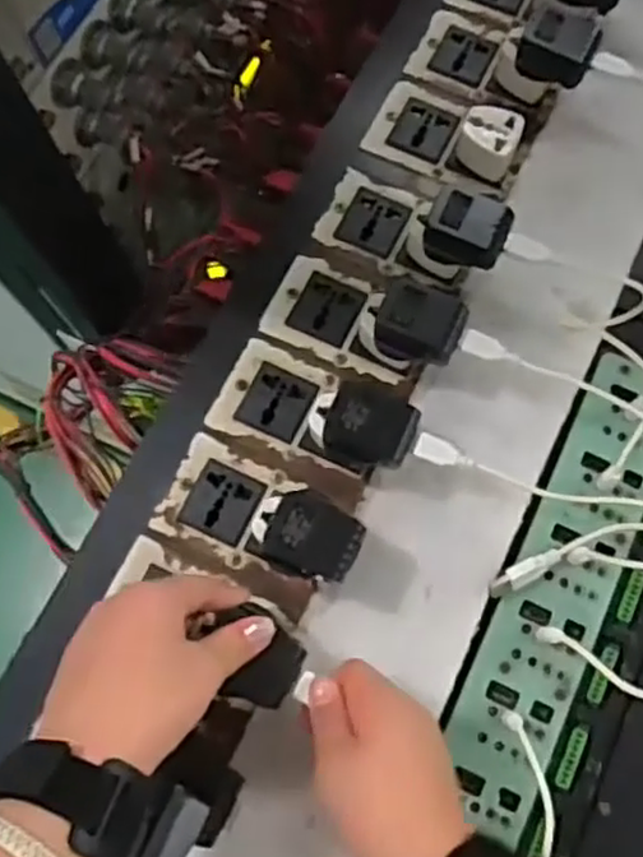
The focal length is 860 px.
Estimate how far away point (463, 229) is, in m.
0.513
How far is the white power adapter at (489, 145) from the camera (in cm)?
57.8
